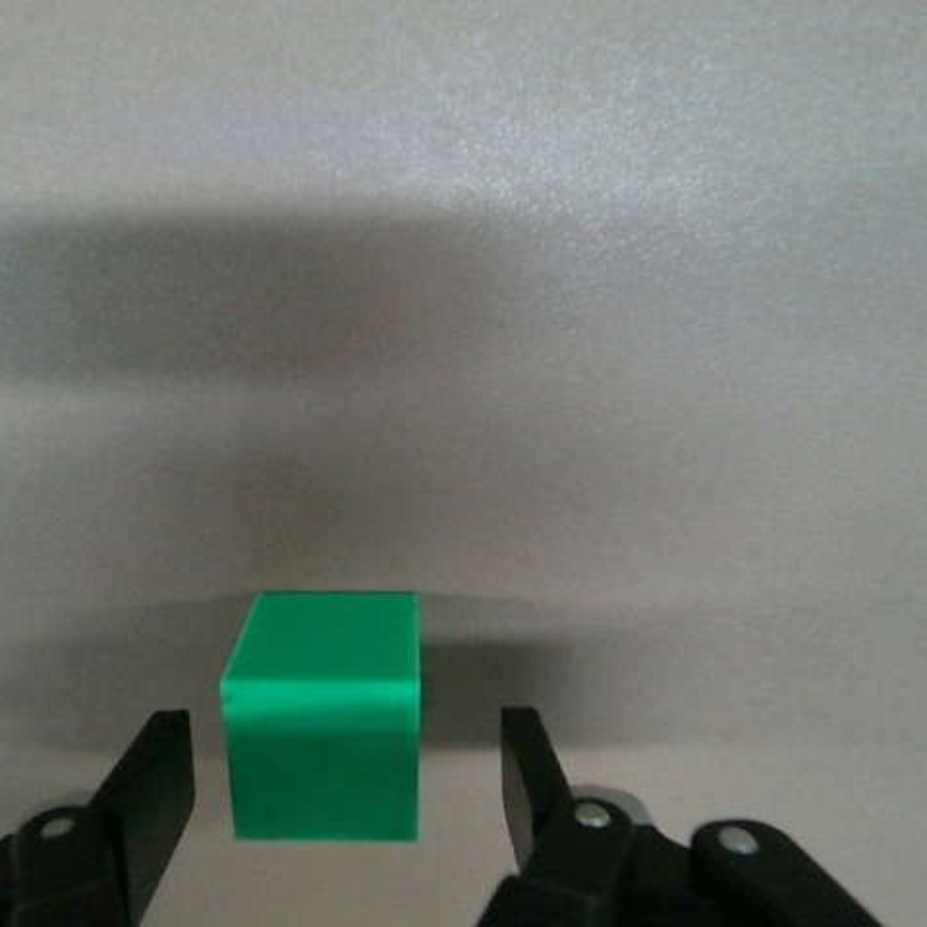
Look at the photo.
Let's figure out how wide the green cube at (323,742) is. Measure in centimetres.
3.4 centimetres
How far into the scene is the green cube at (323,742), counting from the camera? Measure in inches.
5.1 inches
